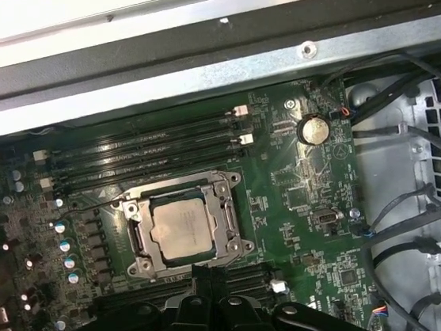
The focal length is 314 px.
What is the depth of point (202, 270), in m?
0.150
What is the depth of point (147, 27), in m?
0.259
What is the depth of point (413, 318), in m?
0.243
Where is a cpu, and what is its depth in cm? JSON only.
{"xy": [183, 232], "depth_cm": 24.2}
